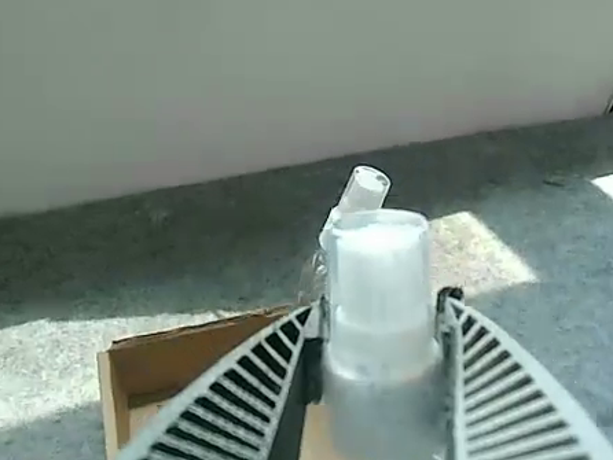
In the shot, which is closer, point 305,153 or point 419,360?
point 419,360

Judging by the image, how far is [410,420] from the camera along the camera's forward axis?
0.411 ft

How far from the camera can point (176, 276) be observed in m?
0.421

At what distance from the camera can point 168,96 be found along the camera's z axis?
449 mm

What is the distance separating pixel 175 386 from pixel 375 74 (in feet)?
0.948

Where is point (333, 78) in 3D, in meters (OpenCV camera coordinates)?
(0.021, -0.119, 0.486)

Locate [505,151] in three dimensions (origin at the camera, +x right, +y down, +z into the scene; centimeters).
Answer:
(18.7, -7.4, 57.1)

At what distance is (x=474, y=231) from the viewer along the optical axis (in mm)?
473

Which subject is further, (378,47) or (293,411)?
(378,47)

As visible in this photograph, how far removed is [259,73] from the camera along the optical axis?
46.2 centimetres

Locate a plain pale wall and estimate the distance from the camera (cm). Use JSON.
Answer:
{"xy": [259, 37], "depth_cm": 44.4}

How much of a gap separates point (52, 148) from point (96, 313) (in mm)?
127

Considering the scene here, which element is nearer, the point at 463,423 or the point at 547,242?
the point at 463,423

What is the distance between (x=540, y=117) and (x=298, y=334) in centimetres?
53.9

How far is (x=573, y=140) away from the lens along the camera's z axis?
595mm

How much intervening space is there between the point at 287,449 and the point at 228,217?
1.227 ft

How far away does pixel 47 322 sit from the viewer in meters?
0.387

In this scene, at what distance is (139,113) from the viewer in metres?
0.449
